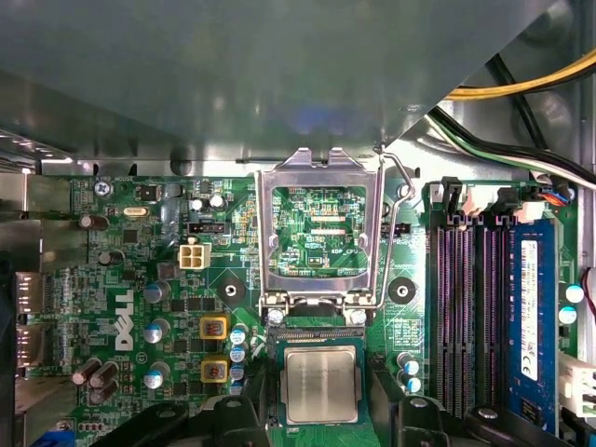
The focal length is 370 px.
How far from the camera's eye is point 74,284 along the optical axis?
0.160 meters

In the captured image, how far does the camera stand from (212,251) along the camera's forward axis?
6.37 inches

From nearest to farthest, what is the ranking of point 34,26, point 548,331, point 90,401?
1. point 34,26
2. point 548,331
3. point 90,401

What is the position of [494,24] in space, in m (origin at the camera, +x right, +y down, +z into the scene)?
(0.031, -0.032, 0.057)

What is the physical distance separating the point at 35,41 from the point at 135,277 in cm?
11.4

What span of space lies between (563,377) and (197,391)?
0.498 ft

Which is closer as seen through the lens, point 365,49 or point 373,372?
point 365,49

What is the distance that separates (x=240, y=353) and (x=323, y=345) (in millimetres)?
35

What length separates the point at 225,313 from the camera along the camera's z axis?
160 mm

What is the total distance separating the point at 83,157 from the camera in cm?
16.6

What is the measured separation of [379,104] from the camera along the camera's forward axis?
0.096 m

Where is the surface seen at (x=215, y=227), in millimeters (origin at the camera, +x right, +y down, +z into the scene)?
(-36, 0, 159)

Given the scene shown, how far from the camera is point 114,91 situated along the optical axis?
87mm

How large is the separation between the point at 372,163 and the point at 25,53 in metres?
0.133

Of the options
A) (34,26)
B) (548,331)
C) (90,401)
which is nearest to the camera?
(34,26)

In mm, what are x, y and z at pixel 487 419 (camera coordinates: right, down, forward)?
(52, 53, 100)

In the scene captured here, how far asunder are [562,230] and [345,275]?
102 millimetres

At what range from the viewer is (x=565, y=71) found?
123 millimetres

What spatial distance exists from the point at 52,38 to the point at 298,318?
13.0 centimetres

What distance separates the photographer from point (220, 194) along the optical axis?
16.1 centimetres

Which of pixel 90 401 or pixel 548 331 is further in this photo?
pixel 90 401

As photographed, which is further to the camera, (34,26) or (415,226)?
(415,226)

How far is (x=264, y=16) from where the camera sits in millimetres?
56
